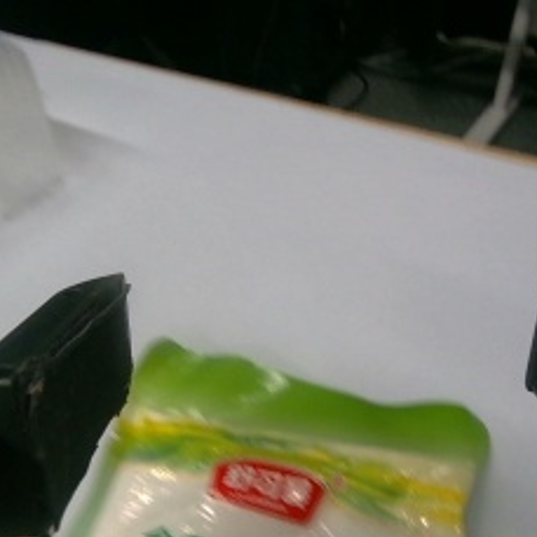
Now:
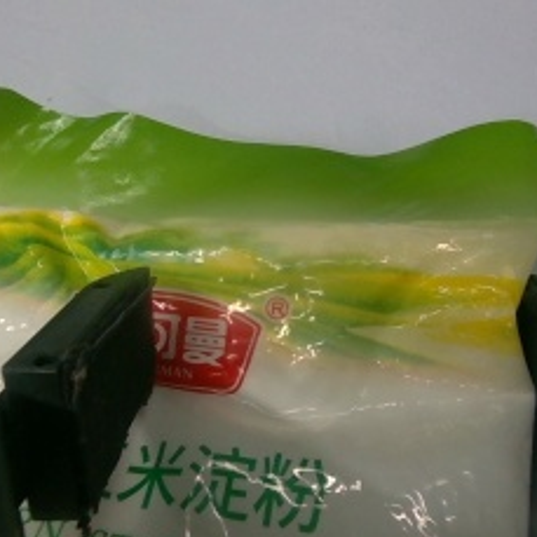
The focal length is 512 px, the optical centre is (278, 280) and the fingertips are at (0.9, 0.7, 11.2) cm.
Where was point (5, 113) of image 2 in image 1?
[164, 352]
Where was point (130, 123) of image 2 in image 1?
[240, 362]
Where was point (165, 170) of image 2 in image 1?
[260, 398]
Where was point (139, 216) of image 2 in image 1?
[250, 425]
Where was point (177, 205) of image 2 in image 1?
[271, 420]
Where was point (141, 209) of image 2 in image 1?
[251, 421]
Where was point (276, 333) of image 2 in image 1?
[336, 495]
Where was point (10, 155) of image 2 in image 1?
[166, 380]
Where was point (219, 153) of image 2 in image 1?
[295, 387]
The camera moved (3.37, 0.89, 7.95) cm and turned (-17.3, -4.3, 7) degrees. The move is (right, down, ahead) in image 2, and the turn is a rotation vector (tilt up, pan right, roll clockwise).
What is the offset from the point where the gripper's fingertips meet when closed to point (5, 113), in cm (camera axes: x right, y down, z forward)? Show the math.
Match in image 1: (164, 352)
Lens distortion: small
With the camera's turn undone = (164, 352) rotated by (17.3, 4.3, -7) degrees = (204, 208)
Shift in x = 204 - 5 = 199 px
Pixels from centre = 204 - 278 = -74 px
Depth = (focal length * move right - pixels from centre * move ahead) / shift = (512 * 3.37 - (-74) * 7.95) / 199 = (1725.44 - (-588.3)) / 199 = 2313.74 / 199 = 11.6 cm
Right of the camera = (x - centre x) * depth / focal length = (5 - 278) * 11.6 / 512 = -6.2 cm
Down from the camera = (y - centre y) * depth / focal length = (113 - 280) * 11.6 / 512 = -3.8 cm
From the fingertips = (right, down, depth) - fingertips = (-6.2, -3.8, 11.6) - (0.9, 0.7, 11.2) = (-7.1, -4.5, 0.4) cm
Is that point where the fingertips would close? no
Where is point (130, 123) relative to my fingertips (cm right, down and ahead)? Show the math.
Match in image 1: (240, 362)
Lens distortion: small
With the camera's turn undone = (240, 362) rotated by (17.3, 4.3, -7) degrees = (279, 208)
Shift in x = 279 - 130 = 149 px
Pixels from centre = 279 - 278 = 1 px
Depth = (focal length * move right - pixels from centre * move ahead) / shift = (512 * 3.37 - 1 * 7.95) / 149 = (1725.44 - 7.95) / 149 = 1717.49 / 149 = 11.5 cm
Right of the camera = (x - centre x) * depth / focal length = (130 - 278) * 11.5 / 512 = -3.3 cm
Down from the camera = (y - centre y) * depth / focal length = (123 - 280) * 11.5 / 512 = -3.5 cm
From the fingertips = (right, down, depth) - fingertips = (-3.3, -3.5, 11.5) - (0.9, 0.7, 11.2) = (-4.2, -4.2, 0.3) cm
Is that point where the fingertips would close? no
